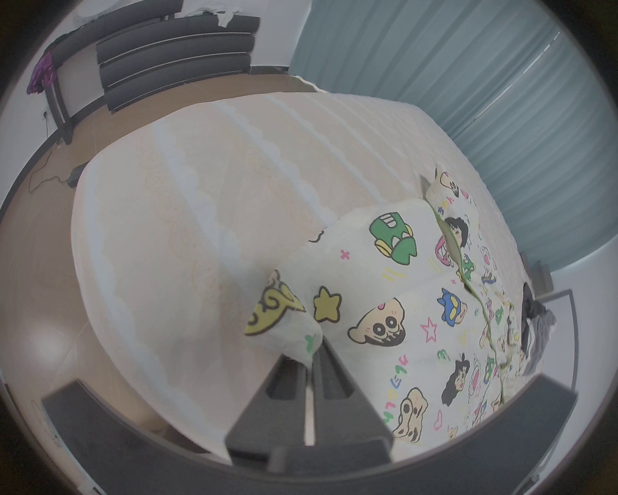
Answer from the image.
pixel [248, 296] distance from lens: 0.09 meters
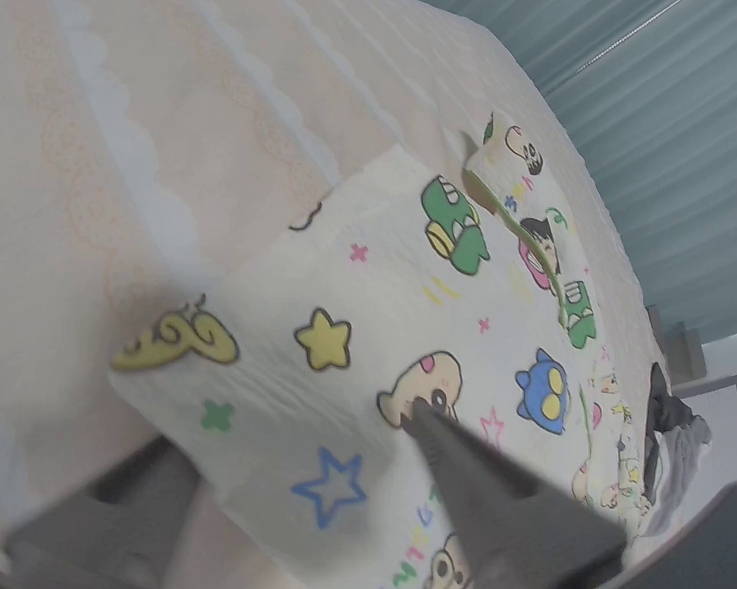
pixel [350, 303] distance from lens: 0.11 meters
